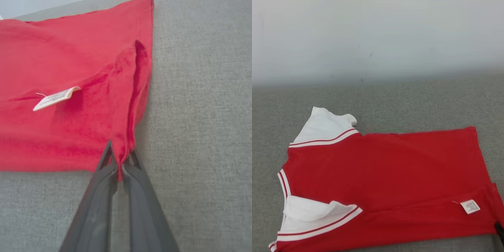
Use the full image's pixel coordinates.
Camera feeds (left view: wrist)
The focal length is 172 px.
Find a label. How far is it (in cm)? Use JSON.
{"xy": [56, 98], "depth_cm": 14.8}
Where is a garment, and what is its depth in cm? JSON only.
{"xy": [7, 104], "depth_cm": 17.4}
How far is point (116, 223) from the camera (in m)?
0.110
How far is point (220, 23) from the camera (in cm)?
18.5
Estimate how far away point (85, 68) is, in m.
0.184
